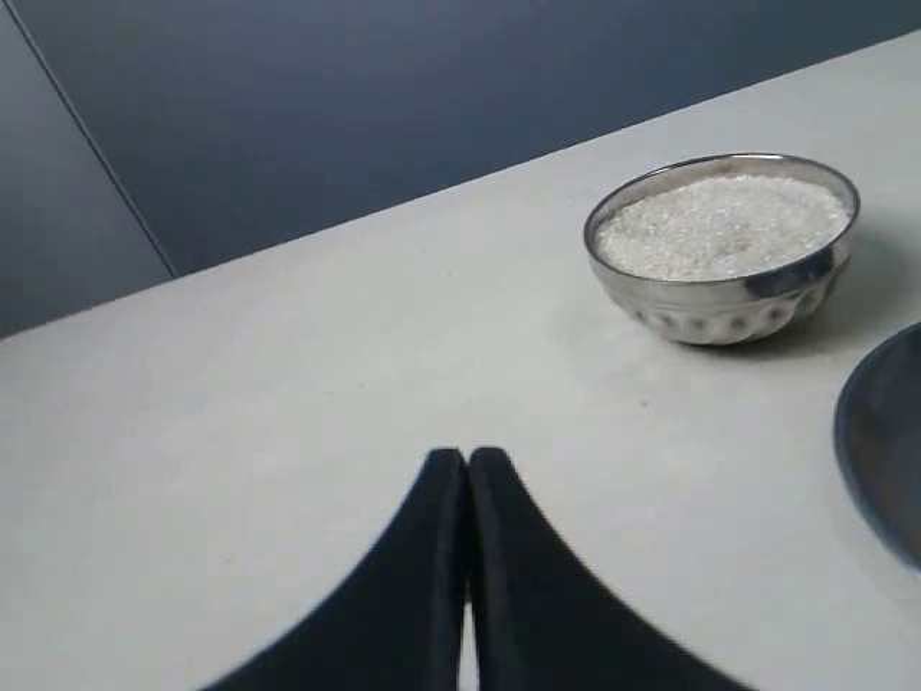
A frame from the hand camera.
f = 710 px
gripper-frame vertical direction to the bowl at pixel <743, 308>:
down
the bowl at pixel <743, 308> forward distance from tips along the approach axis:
8.4in
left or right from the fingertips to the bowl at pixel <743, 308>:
right
